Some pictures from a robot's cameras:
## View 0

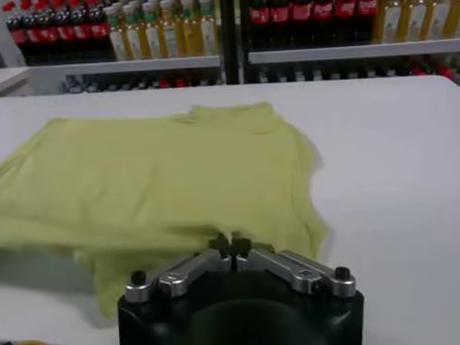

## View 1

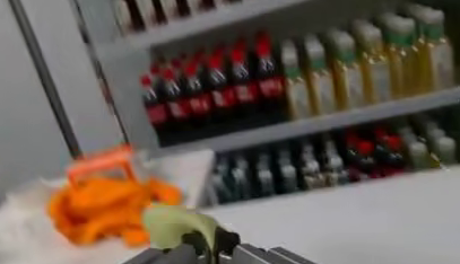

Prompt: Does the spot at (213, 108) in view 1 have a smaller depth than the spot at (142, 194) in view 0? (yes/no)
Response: No.

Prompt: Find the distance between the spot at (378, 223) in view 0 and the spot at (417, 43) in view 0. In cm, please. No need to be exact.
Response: 96

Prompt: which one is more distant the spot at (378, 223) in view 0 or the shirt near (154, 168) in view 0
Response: shirt near (154, 168) in view 0

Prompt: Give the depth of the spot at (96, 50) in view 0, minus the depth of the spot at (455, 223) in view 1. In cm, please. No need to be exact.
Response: 76

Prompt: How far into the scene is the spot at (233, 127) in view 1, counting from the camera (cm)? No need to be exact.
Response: 114

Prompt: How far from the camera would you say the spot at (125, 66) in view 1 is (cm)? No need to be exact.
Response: 118

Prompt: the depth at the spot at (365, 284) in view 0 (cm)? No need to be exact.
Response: 29

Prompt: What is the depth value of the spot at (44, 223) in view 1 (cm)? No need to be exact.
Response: 76

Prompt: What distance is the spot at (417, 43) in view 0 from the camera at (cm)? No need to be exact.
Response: 104

